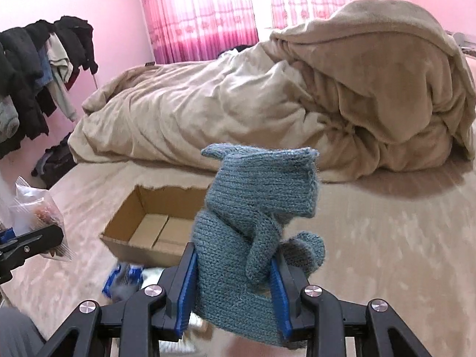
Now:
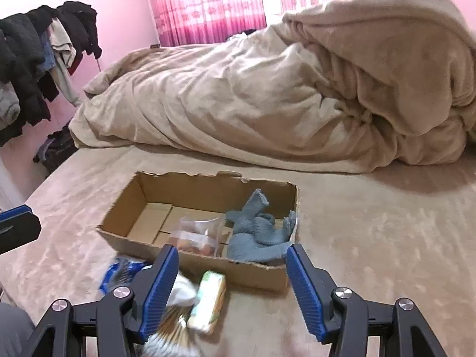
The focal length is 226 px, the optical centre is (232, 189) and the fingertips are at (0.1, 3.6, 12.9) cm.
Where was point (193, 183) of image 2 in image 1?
[187, 195]
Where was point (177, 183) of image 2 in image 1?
[173, 196]
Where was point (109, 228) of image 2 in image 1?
[113, 235]
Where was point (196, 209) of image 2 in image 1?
[190, 219]
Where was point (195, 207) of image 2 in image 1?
[189, 218]
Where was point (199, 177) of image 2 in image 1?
[192, 190]
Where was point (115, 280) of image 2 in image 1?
[116, 283]
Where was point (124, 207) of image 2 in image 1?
[125, 218]
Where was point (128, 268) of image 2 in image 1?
[128, 272]
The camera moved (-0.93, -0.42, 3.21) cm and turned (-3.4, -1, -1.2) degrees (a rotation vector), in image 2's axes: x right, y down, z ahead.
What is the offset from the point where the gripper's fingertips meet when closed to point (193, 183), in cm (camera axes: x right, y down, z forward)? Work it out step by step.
Same point in image 1: (187, 195)
Lens distortion: small
Corrected for the turn = (187, 195) rotated by (3.4, 1, 1.2) degrees = (191, 181)
Shift in x = 191 - 193 = -2 px, too small to triangulate
Depth by eye ~ 32.9 cm
Right of the camera = (x - centre x) * depth / focal length = (193 - 232) * 32.9 / 226 = -5.7 cm
Down from the camera = (y - centre y) * depth / focal length = (183 - 189) * 32.9 / 226 = -0.9 cm
Offset = (right, down, depth) - fingertips = (-5.7, -0.9, 32.9) - (0.1, 3.6, 12.9) = (-5.8, -4.5, 20.0) cm
Would the fingertips close on that exact spot? no
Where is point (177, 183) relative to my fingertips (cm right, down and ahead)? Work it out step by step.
Same point in image 1: (173, 196)
Lens distortion: small
Corrected for the turn = (173, 196) rotated by (3.4, 1, 1.2) degrees = (177, 181)
Shift in y = 181 - 183 = -2 px, too small to triangulate
Depth by eye ~ 33.9 cm
Right of the camera = (x - centre x) * depth / focal length = (177 - 232) * 33.9 / 226 = -8.2 cm
Down from the camera = (y - centre y) * depth / focal length = (183 - 189) * 33.9 / 226 = -0.9 cm
Offset = (right, down, depth) - fingertips = (-8.2, -0.9, 33.9) - (0.1, 3.6, 12.9) = (-8.3, -4.5, 21.0) cm
Would the fingertips close on that exact spot? no
